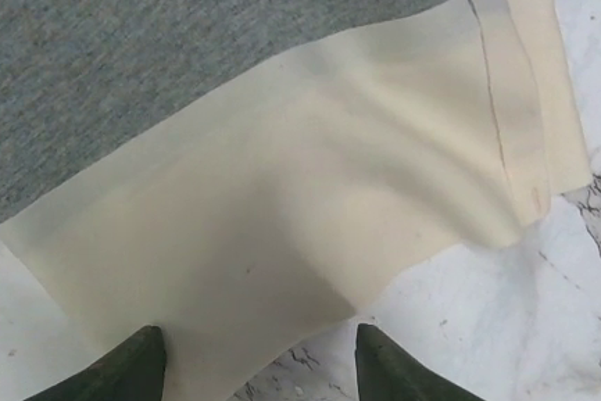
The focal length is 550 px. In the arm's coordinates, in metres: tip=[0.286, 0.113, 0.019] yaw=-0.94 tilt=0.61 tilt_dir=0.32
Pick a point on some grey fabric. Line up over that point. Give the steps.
Grey fabric: pixel (31, 49)
Spot straight below the gripper: (256, 329)
Gap right in the image ≈ -0.050 m
Gap up in the image ≈ 0.074 m
Image right, in the arm's axes = (cos(yaw), sin(yaw)) = (cos(-0.94), sin(-0.94)) = (0.590, -0.808)
Image up, in the arm's axes = (-sin(yaw), cos(yaw)) = (0.808, 0.590)
Move = gap right · image right + gap up · image up = -0.050 · (0.590, -0.808) + 0.074 · (0.808, 0.590) = (0.030, 0.084) m
New position = tip + move = (0.286, 0.113) + (0.030, 0.084) = (0.316, 0.197) m
Distance to move = √(0.030² + 0.084²) = 0.089 m
Lined up already (within 0.02 m)? 0.089 ≥ 0.02, so no
